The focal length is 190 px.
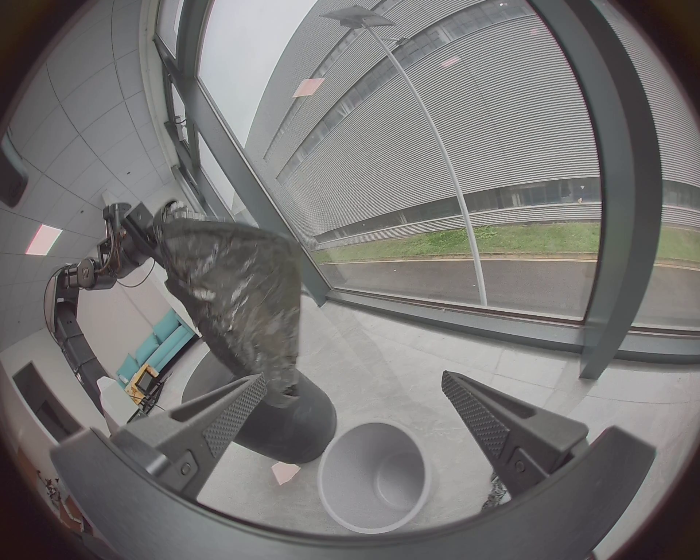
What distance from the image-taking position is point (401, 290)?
0.867 meters

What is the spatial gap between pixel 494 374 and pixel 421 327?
35.9cm

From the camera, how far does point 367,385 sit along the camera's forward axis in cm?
67.5

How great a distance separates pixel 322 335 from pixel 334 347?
165mm

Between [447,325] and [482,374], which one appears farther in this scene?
[447,325]

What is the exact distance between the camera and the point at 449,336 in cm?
65.4

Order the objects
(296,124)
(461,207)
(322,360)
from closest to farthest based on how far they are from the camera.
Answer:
(461,207) < (296,124) < (322,360)

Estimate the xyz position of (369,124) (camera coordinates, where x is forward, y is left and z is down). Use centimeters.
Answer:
(43.7, -5.7, -43.9)

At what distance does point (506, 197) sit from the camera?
1.098ft

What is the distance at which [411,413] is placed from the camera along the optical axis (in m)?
0.498

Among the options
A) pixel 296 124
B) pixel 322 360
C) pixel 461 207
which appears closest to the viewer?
pixel 461 207

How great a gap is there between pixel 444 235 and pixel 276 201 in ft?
3.232

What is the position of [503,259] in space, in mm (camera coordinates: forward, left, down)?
(434, -431, -58)

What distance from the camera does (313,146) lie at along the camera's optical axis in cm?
61.5

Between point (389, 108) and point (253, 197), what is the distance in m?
0.963

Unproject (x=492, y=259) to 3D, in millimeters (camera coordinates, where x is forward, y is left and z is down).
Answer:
(460, -412, -60)

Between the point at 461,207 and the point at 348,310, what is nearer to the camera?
the point at 461,207

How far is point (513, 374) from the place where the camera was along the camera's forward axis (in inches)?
15.97

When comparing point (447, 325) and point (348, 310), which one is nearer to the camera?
point (447, 325)

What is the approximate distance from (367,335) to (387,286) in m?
0.263

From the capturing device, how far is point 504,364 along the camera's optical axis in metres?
0.447

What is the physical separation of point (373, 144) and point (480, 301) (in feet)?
2.060

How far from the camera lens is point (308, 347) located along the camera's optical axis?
1075 mm
